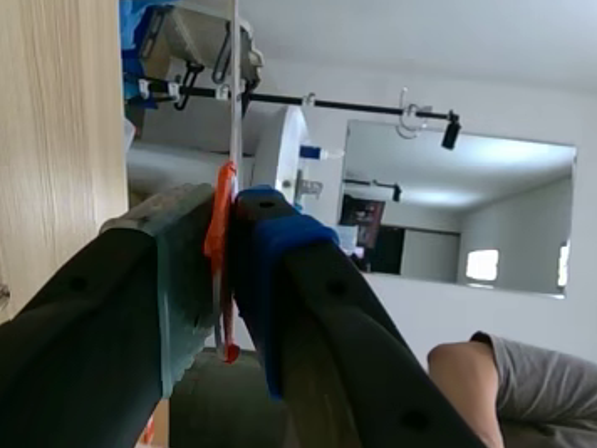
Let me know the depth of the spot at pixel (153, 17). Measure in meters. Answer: 1.93
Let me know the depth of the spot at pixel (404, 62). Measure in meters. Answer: 2.42
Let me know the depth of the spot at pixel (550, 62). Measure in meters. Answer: 2.22
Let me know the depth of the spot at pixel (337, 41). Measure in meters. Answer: 2.29
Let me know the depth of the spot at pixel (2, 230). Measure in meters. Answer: 0.36
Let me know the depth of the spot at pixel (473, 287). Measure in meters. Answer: 2.50
